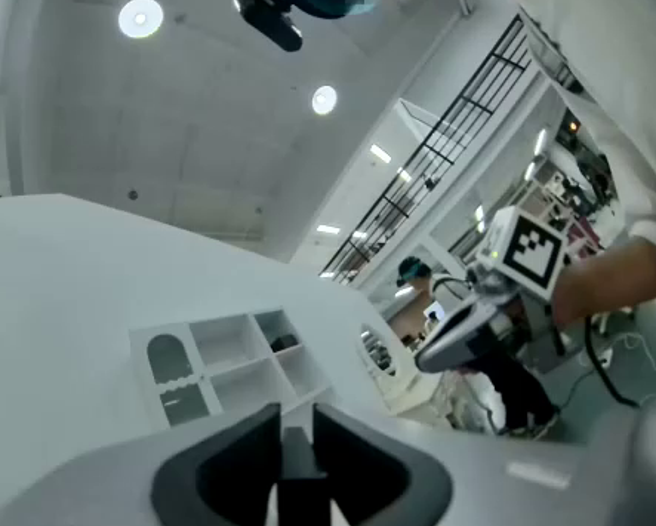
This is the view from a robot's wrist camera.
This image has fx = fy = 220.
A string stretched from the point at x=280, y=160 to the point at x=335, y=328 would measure 3.57 m.
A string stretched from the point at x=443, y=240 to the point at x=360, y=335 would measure 3.18 m.
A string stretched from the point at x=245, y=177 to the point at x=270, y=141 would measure 0.82 m.
